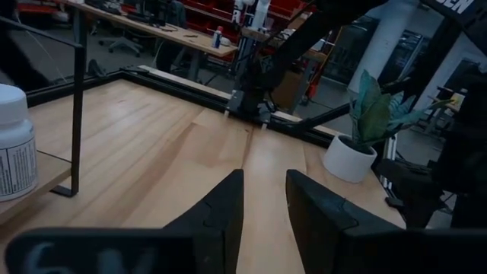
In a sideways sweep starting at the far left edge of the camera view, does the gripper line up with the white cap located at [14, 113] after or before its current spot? before
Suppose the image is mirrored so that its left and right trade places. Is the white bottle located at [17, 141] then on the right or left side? right
